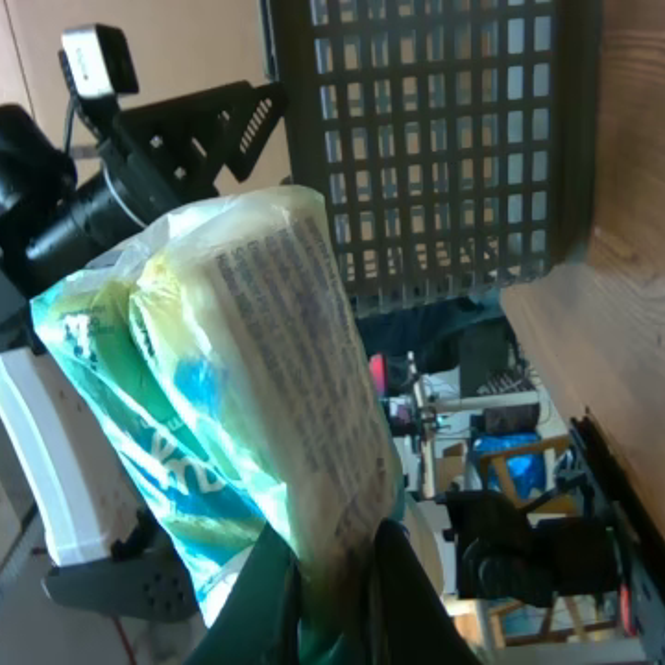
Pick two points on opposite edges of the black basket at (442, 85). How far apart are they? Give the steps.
Physical span: about 27.1 cm
Edges: (292, 157), (592, 157)
Apparent span = 592 - 292 = 300 px
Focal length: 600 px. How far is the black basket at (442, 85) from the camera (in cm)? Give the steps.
Depth = focal length * physical span / apparent span = 600 * 27.1 / 300 = 54.2 cm
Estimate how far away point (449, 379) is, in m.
3.769
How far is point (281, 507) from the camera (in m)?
0.077
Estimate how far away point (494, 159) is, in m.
0.535
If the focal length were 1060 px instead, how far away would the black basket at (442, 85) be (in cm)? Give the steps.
Depth = focal length * physical span / apparent span = 1060 * 27.1 / 300 = 95.8 cm
